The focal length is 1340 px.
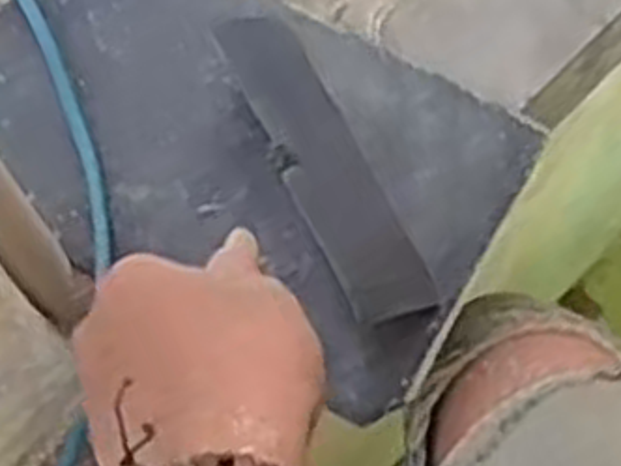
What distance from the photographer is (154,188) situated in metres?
0.539

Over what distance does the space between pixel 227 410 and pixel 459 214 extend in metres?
0.194

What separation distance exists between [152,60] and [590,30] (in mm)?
186

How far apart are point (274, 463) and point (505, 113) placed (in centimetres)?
24.0

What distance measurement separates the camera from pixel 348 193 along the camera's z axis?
522 millimetres

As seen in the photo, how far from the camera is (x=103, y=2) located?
56.3 centimetres

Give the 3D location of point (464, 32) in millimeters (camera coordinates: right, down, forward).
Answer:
(65, -85, 564)

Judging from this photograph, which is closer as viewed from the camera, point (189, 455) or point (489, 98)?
point (189, 455)

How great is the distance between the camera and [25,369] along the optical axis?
1.508ft

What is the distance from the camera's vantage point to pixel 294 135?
20.38 inches

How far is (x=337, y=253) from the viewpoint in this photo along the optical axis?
51.1cm

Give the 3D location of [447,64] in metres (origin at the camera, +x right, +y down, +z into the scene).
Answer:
(0.057, -0.070, 0.557)

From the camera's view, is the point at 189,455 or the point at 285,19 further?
the point at 285,19

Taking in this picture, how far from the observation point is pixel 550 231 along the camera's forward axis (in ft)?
3.639

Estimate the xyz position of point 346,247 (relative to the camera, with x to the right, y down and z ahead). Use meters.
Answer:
(0.014, 0.006, 0.513)

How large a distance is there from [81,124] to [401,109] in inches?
5.18

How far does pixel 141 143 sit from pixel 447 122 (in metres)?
0.125

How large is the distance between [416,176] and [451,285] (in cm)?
4.6

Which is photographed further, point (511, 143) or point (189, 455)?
point (511, 143)

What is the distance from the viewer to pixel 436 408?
1.819 ft

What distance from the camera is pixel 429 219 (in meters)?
0.528
